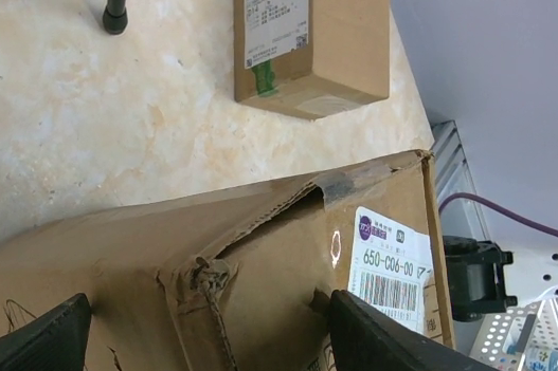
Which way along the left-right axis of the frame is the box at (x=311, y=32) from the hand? right
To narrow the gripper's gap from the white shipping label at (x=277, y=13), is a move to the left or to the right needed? right
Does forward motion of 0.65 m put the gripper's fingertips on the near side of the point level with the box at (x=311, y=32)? no
